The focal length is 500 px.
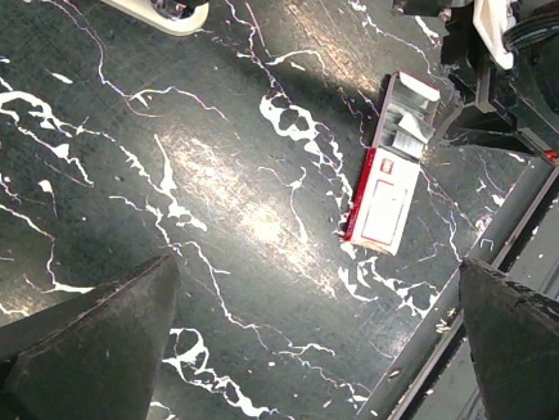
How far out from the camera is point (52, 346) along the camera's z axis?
86 millimetres

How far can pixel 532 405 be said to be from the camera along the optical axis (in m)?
0.095

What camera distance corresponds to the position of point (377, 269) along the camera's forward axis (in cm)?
36.1

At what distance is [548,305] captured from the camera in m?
0.101

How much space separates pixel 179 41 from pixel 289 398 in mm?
242

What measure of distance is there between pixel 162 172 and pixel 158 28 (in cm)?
8.4

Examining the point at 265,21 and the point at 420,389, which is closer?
the point at 265,21

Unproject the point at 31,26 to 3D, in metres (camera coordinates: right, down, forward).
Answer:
(-0.132, -0.098, 0.276)

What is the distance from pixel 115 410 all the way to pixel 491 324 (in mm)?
88

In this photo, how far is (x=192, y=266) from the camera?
314 mm

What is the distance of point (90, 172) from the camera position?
290 mm

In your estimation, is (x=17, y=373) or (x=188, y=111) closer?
(x=17, y=373)

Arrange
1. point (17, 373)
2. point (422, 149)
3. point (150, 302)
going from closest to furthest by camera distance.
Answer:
point (17, 373), point (150, 302), point (422, 149)

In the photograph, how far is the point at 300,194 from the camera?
1.103 ft

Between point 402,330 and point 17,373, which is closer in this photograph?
point 17,373

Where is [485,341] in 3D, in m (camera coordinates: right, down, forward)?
(0.052, 0.033, 0.123)

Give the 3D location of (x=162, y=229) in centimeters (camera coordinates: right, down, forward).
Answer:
(-6.9, 1.1, 30.6)

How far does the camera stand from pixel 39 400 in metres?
0.082

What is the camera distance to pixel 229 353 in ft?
1.066

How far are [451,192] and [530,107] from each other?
0.164m

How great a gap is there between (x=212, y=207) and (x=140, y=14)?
4.66 inches

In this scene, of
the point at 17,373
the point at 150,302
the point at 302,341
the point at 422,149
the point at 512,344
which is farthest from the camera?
the point at 422,149

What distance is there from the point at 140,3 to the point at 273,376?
0.245 m
